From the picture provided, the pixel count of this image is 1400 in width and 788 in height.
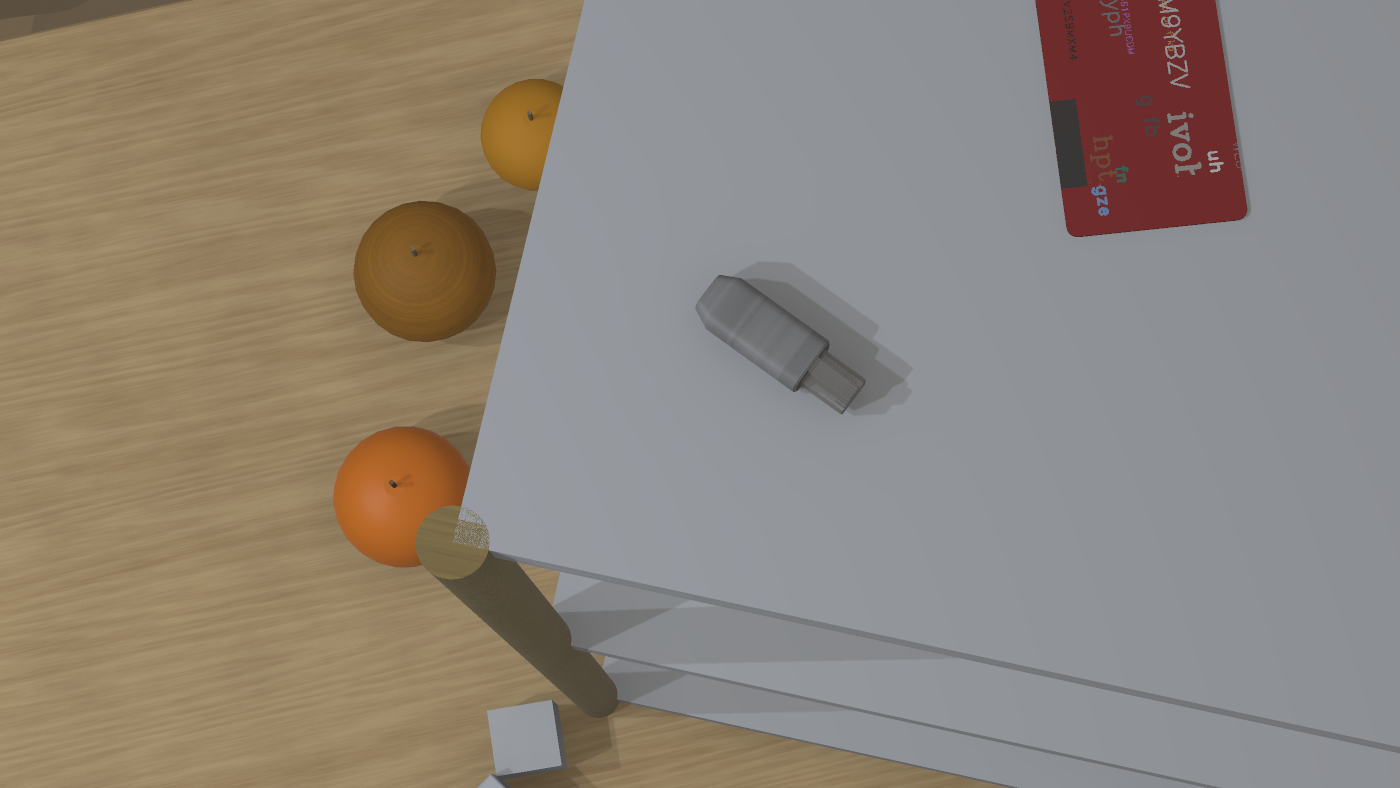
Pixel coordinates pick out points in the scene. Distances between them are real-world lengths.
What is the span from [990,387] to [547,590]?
0.592 meters

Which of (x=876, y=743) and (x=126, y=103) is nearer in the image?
(x=876, y=743)

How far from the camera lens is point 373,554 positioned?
1213 mm

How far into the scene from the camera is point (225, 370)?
1.284 m

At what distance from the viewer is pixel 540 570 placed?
1255mm

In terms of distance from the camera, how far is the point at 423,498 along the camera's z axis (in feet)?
3.933

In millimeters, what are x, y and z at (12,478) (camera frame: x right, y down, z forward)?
(-371, 46, 1276)

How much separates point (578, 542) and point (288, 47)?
0.702 metres

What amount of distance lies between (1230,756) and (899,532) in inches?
12.30

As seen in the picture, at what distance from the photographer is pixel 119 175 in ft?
4.295

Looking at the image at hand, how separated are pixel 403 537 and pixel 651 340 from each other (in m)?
0.525

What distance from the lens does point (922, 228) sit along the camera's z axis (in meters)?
0.706

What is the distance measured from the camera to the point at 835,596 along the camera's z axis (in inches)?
26.94

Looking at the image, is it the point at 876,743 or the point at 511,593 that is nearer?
the point at 511,593

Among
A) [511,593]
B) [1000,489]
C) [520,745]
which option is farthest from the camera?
[520,745]

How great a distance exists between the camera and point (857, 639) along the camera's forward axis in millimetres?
954

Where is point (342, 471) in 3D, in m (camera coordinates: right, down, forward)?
(-0.184, 0.040, 1.216)

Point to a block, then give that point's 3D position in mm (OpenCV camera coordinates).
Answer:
(527, 739), at (-88, 176, 1204)
